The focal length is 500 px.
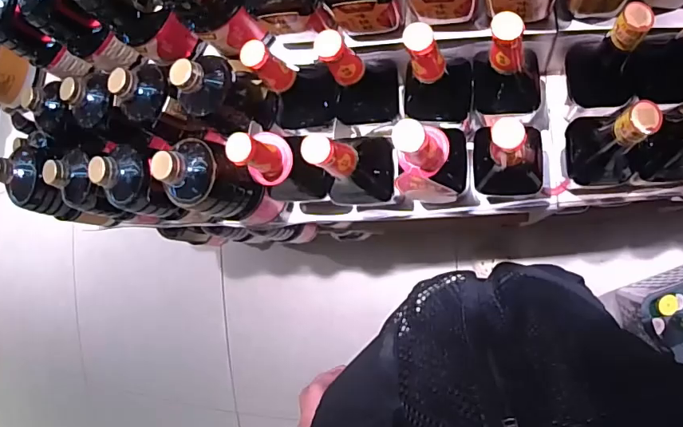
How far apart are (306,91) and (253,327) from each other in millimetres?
1230

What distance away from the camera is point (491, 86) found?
1.904ft

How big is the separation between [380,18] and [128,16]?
12.30 inches

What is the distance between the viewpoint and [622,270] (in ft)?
4.220

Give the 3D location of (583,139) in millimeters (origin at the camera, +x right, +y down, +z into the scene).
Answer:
(268, -79, 499)

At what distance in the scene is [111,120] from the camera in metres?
0.648

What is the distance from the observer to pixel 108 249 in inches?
76.11

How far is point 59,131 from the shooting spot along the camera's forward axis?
27.33 inches

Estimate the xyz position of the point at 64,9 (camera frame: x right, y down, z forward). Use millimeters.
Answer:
(-373, -231, 525)

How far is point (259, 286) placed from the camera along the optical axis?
1.681 metres

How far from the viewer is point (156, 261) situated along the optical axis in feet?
6.071

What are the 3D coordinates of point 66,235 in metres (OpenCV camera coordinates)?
(-1.304, 0.151, 2.061)

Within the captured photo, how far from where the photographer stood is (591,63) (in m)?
0.480

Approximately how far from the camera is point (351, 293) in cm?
154.4
